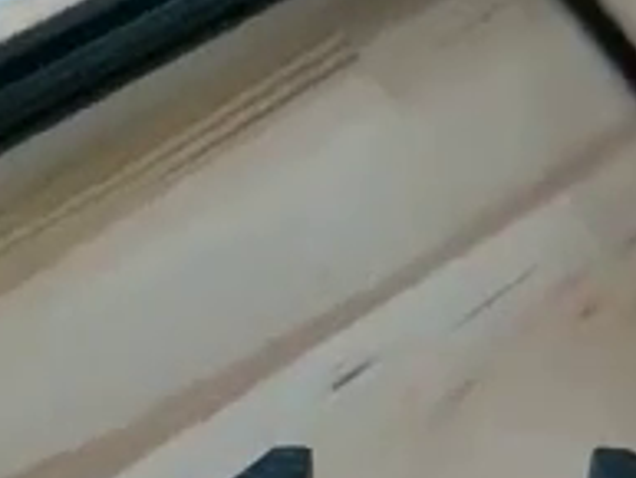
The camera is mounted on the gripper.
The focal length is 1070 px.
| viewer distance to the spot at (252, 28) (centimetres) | 33 |
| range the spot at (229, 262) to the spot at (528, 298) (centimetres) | 9 |
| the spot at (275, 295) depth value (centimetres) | 31 |
